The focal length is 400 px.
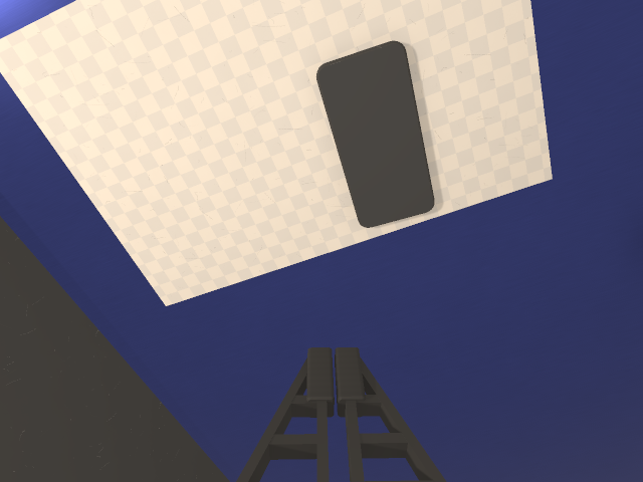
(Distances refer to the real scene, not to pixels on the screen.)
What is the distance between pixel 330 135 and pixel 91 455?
55.3 centimetres

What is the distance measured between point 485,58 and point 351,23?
11.1 cm

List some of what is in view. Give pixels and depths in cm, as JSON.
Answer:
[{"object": "phone", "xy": [378, 133], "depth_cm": 34.2}]

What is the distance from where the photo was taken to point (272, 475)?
1.928 feet

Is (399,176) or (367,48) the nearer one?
(367,48)

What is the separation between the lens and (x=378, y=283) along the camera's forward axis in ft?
1.398

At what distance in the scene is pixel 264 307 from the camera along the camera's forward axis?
1.452 feet

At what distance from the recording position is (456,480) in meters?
0.590

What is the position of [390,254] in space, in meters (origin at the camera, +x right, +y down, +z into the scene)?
(0.070, 0.014, 0.409)

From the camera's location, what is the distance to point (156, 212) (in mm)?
388

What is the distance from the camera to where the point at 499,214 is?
0.387 metres

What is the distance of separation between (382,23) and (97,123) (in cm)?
25.2

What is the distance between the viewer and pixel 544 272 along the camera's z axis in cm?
41.8

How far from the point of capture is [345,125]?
339 mm

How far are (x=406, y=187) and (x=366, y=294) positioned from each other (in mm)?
130

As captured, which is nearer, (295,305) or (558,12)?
(558,12)

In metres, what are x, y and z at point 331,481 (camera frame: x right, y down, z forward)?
(0.014, 0.355, 0.594)

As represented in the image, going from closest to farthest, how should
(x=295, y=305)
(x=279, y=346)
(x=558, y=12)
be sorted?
(x=558, y=12), (x=295, y=305), (x=279, y=346)
